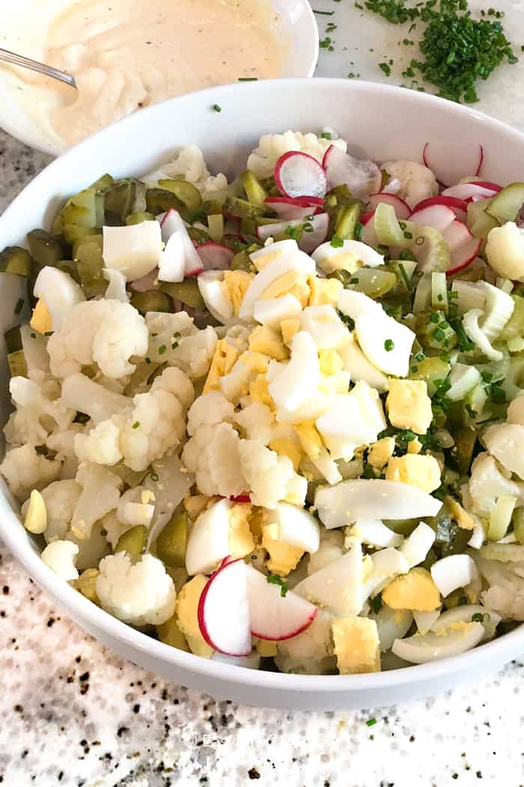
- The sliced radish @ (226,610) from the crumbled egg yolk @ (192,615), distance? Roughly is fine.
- around 1 centimetre
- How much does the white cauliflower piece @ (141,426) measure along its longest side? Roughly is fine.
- around 4 centimetres
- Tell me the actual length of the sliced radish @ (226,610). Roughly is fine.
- around 3 centimetres
